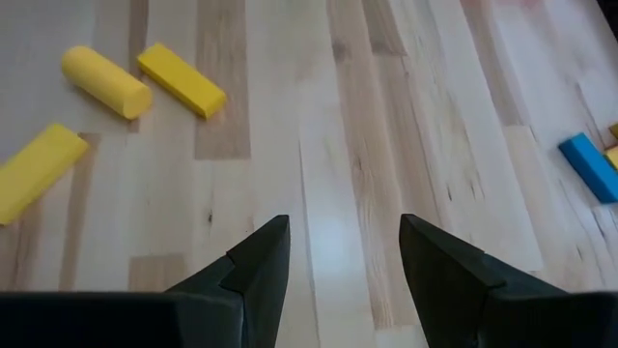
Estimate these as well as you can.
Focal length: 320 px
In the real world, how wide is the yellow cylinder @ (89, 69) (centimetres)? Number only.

3.0

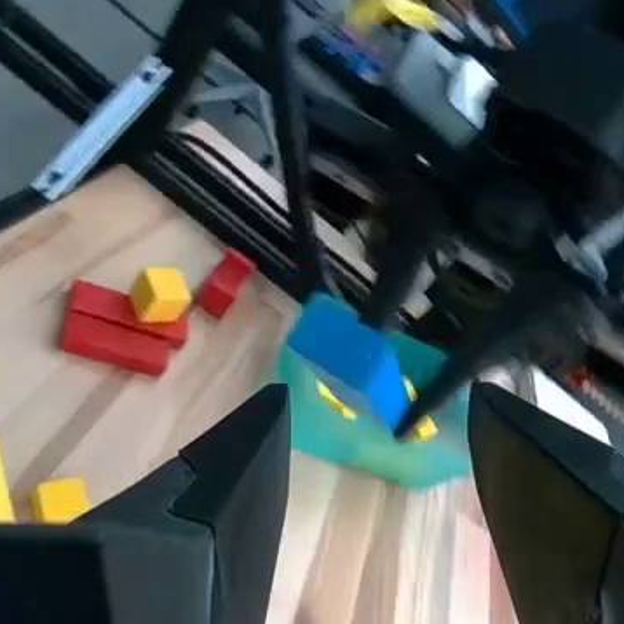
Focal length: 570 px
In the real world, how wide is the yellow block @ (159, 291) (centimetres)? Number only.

4.3

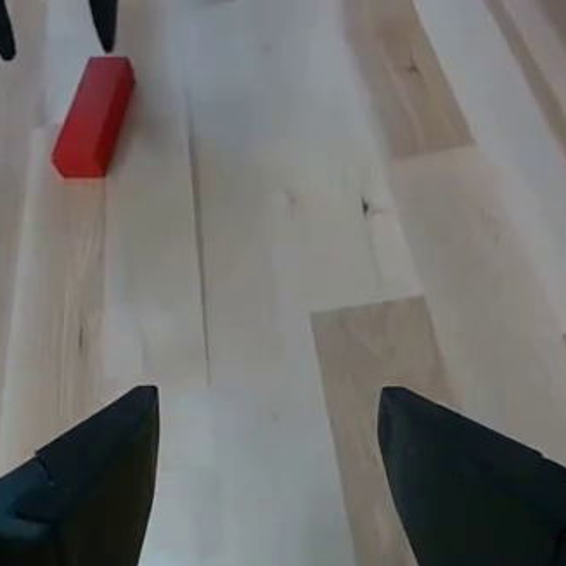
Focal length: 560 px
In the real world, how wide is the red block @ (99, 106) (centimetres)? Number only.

2.7

